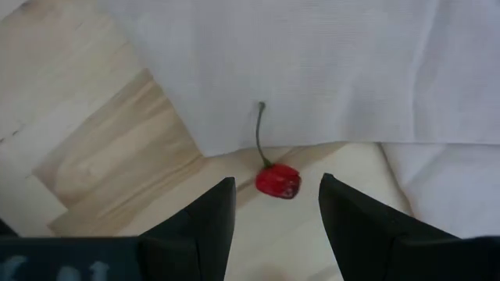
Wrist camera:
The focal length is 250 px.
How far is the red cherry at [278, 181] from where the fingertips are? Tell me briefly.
roughly 1.1 inches
